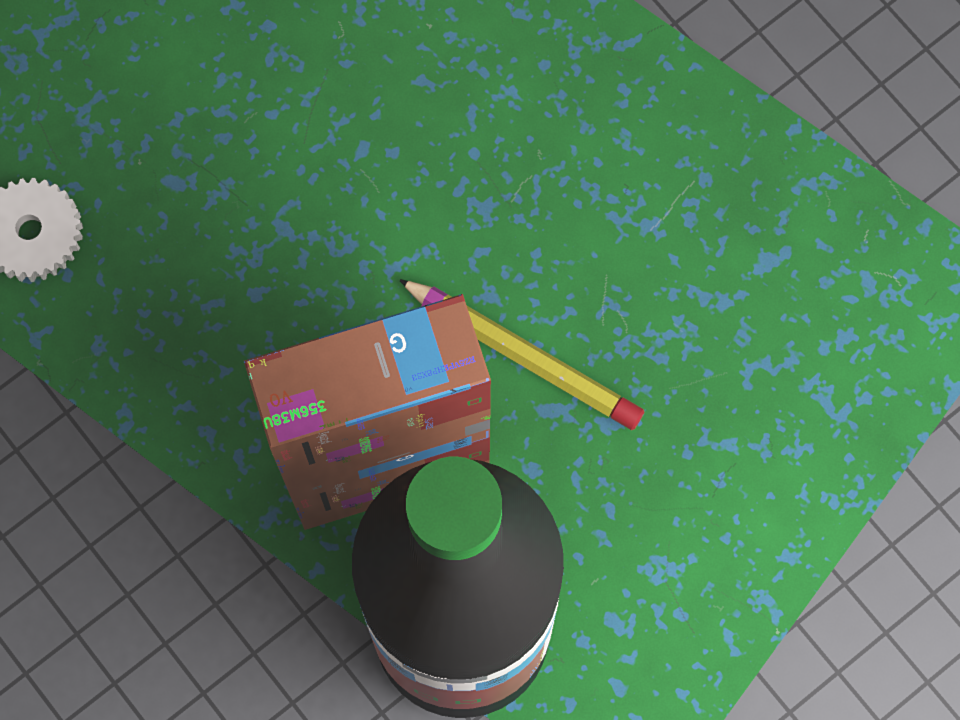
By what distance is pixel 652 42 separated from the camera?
3.596 feet

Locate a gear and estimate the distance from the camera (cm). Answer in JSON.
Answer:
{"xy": [50, 237], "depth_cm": 106.5}

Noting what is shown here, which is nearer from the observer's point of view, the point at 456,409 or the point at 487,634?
the point at 487,634

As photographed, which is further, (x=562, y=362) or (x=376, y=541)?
(x=562, y=362)

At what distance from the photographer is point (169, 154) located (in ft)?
3.55

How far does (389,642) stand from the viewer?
0.84 metres

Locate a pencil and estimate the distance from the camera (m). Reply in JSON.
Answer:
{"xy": [540, 362], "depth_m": 1.049}

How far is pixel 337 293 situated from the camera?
1067 mm

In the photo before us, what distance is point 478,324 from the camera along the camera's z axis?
1.05 meters

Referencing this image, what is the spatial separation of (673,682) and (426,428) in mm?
185

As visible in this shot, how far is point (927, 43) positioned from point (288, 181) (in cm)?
30.1

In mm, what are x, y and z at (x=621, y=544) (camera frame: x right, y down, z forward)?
(62, 81, 1040)

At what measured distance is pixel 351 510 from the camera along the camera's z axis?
1.03 meters

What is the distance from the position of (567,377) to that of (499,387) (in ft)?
0.10

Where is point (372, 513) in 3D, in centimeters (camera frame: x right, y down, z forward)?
(-3.8, 5.5, 84.6)

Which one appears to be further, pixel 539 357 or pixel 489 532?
pixel 539 357

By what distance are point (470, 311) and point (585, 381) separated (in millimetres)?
60

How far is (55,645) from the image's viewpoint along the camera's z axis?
40.56 inches

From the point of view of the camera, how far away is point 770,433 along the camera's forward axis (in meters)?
1.05
